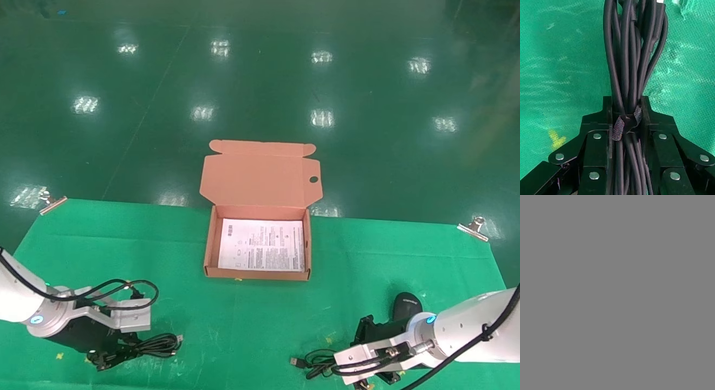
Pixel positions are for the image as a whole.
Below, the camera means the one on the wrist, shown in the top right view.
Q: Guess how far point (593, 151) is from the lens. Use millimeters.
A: roughly 109 mm
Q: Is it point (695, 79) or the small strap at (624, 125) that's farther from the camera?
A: point (695, 79)
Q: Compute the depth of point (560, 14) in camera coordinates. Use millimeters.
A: roughly 158 mm
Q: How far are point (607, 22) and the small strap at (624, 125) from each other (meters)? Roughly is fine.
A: roughly 0.06 m
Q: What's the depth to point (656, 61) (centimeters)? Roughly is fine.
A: roughly 15 cm
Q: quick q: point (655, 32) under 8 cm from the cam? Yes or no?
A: no
